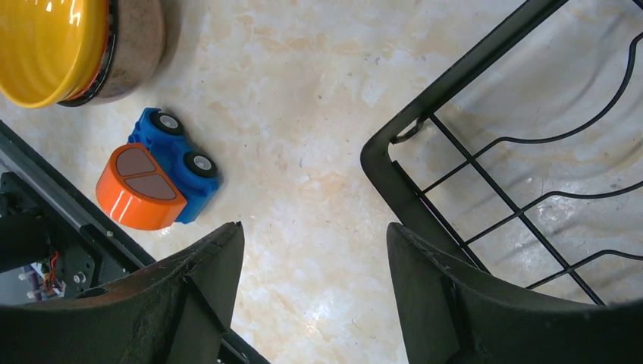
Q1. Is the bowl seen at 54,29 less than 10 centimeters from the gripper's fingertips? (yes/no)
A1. no

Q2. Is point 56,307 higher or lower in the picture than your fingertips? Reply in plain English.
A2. Point 56,307 is lower in the picture.

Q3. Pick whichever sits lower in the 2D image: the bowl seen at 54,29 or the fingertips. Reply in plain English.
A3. In the 2D image, the fingertips appear lower than the bowl seen at 54,29.

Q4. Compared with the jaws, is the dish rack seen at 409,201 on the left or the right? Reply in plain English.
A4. The side of the gripper that the dish rack seen at 409,201 is on is the right.

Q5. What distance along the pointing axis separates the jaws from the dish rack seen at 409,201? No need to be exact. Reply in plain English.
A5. Depth-wise, along the approach, the dish rack seen at 409,201 lies in front of the fingers by 5 centimeters.

